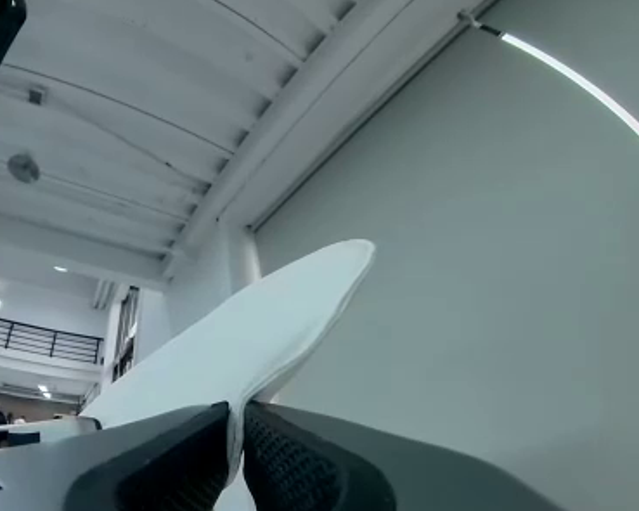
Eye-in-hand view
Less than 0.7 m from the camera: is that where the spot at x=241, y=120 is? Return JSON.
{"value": false}
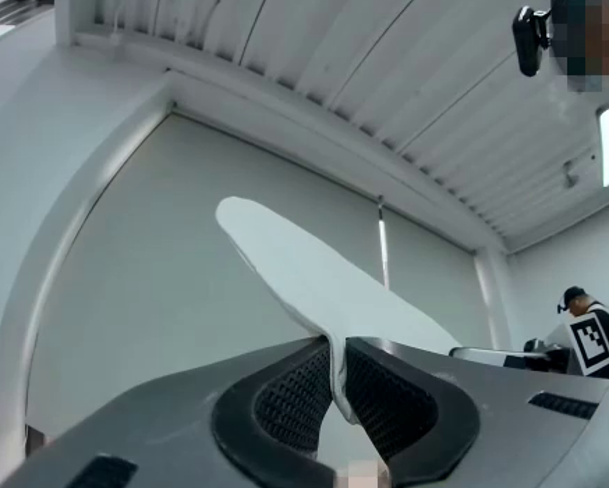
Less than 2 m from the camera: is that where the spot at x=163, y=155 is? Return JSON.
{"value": true}
